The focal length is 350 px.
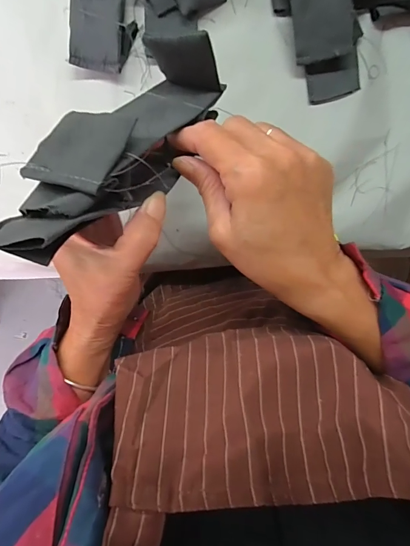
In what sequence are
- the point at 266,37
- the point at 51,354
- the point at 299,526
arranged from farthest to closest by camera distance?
the point at 266,37, the point at 51,354, the point at 299,526

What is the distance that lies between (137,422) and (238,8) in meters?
0.343

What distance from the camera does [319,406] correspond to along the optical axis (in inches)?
7.47

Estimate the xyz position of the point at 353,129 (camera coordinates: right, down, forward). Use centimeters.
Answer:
(13.7, -13.1, 32.5)

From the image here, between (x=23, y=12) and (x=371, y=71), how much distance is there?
30.3cm

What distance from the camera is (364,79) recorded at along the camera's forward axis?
317mm

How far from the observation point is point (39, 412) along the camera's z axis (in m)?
0.261

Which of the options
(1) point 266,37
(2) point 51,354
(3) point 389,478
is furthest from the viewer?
(1) point 266,37

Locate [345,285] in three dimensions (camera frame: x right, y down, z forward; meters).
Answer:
(0.087, 0.008, 0.213)

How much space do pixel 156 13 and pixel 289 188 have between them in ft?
0.745

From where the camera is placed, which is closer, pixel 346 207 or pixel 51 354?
pixel 51 354

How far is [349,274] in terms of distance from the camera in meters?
0.216

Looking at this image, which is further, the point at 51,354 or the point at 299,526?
the point at 51,354

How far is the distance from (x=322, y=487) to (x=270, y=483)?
0.028 m

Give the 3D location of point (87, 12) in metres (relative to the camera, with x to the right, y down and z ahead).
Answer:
(-0.095, -0.211, 0.307)

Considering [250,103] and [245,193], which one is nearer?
[245,193]

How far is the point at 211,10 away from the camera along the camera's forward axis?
31.9 centimetres

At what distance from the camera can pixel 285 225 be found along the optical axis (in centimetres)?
19.3

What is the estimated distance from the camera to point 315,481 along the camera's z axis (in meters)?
0.169

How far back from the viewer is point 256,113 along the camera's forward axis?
0.331 metres

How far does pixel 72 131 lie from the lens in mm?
192

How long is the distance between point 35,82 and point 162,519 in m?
0.353

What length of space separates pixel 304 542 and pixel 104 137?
225 millimetres
